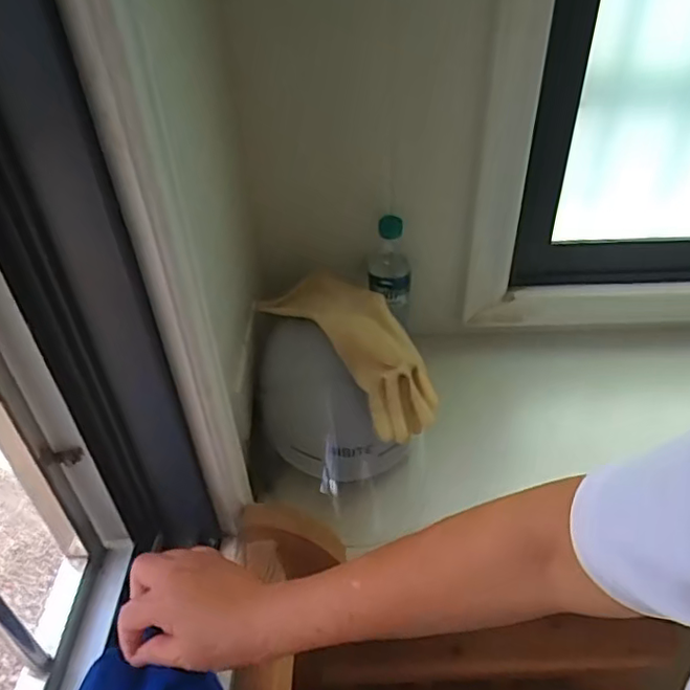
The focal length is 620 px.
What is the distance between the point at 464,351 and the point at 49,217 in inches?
26.44

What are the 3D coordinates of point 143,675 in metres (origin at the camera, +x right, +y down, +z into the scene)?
(-0.162, 0.267, 0.504)

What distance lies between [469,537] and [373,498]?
0.382 m

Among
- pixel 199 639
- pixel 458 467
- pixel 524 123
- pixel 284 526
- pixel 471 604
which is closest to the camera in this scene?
pixel 471 604

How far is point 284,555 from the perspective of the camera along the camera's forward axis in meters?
0.606

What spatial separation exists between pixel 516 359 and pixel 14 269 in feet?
2.358

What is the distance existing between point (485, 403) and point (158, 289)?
0.595m

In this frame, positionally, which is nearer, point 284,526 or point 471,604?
point 471,604

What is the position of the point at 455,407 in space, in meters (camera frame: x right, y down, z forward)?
(0.163, 0.092, 0.907)

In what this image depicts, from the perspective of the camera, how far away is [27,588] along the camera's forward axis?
5.598ft

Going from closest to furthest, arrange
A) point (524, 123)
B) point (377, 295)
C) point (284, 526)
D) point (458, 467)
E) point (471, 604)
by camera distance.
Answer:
1. point (471, 604)
2. point (284, 526)
3. point (377, 295)
4. point (458, 467)
5. point (524, 123)

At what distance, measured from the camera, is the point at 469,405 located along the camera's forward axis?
2.971ft

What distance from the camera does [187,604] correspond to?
463 mm

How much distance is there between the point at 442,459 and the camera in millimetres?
895

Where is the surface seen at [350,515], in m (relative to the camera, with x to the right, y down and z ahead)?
(0.007, 0.213, 0.774)

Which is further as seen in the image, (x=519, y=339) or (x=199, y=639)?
(x=519, y=339)

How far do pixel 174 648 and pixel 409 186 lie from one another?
3.309 ft

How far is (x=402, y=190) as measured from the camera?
128.4 cm

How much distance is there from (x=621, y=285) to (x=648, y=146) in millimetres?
204

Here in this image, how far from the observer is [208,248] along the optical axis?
0.870 metres

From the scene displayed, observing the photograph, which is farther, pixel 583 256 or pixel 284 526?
pixel 583 256

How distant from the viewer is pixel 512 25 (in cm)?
73.3

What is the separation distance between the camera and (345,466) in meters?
0.740
